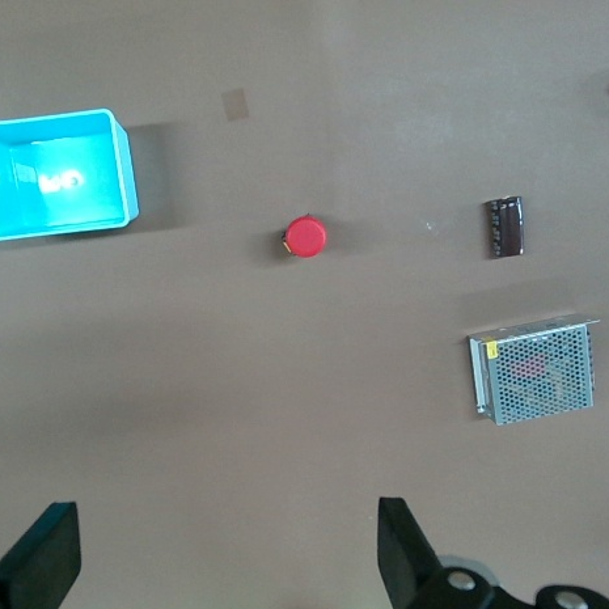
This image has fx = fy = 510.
With the gripper opened to 2 centimetres, will the red button at (304, 239) fit between the fingers? Write 1 for yes and 0 for no.
Answer: 0
